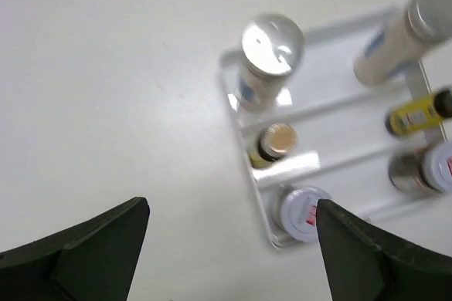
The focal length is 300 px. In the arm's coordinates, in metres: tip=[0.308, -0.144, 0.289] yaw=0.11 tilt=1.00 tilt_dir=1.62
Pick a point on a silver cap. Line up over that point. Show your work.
Silver cap: at (272, 37)
Spot straight below the gripper: (221, 206)
Error right in the image ≈ 0.042 m
Error up in the image ≈ 0.155 m
Image right, in the arm's axes = (cos(yaw), sin(yaw)) = (cos(0.11), sin(0.11)) = (0.994, 0.110)
Image up, in the arm's axes = (-sin(yaw), cos(yaw)) = (-0.110, 0.994)
Move = error right × image right + error up × image up = 0.042 × (0.994, 0.110) + 0.155 × (-0.110, 0.994) = (0.025, 0.159) m
Goal = tip + move = (0.308, -0.144) + (0.025, 0.159) = (0.333, 0.015) m
Length of the move = √(0.025² + 0.159²) = 0.161 m
Already lined up (within 0.02 m)? 0.161 ≥ 0.02, so no
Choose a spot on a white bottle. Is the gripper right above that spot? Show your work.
White bottle: at (436, 14)
Spot straight below the gripper: (221, 206)
Error right in the image ≈ 0.202 m
Error up in the image ≈ 0.184 m
Image right, in the arm's axes = (cos(yaw), sin(yaw)) = (cos(0.11), sin(0.11)) = (0.994, 0.110)
Image up, in the arm's axes = (-sin(yaw), cos(yaw)) = (-0.110, 0.994)
Move = error right × image right + error up × image up = 0.202 × (0.994, 0.110) + 0.184 × (-0.110, 0.994) = (0.181, 0.205) m
Goal = tip + move = (0.308, -0.144) + (0.181, 0.205) = (0.489, 0.061) m
Length of the move = √(0.181² + 0.205²) = 0.273 m
Lined up (within 0.02 m)? 0.273 ≥ 0.02, so no
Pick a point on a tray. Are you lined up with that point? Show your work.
Tray: at (345, 148)
Spot straight below the gripper: (221, 206)
Error right in the image ≈ 0.176 m
Error up in the image ≈ 0.082 m
Image right, in the arm's axes = (cos(yaw), sin(yaw)) = (cos(0.11), sin(0.11)) = (0.994, 0.110)
Image up, in the arm's axes = (-sin(yaw), cos(yaw)) = (-0.110, 0.994)
Move = error right × image right + error up × image up = 0.176 × (0.994, 0.110) + 0.082 × (-0.110, 0.994) = (0.166, 0.101) m
Goal = tip + move = (0.308, -0.144) + (0.166, 0.101) = (0.474, -0.043) m
Length of the move = √(0.166² + 0.101²) = 0.194 m
Lined up (within 0.02 m)? 0.194 ≥ 0.02, so no
